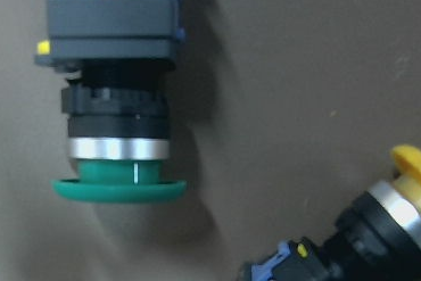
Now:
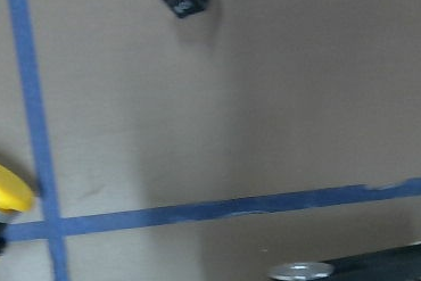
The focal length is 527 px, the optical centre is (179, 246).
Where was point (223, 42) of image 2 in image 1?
out of view
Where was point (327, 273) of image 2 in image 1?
out of view
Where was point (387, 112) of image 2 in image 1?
out of view
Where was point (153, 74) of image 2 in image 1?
out of view
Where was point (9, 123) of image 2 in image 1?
out of view
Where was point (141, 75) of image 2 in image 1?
out of view
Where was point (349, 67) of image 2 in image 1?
out of view
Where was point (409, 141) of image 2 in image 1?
out of view
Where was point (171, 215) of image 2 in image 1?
out of view
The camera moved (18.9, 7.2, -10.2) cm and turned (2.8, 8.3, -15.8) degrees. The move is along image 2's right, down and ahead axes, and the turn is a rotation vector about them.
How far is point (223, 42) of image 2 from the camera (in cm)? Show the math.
Same point in image 1: out of view, so can't triangulate
Depth ≈ 27.7 cm
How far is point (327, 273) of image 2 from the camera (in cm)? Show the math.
Same point in image 1: out of view, so can't triangulate
Depth ≈ 23.5 cm
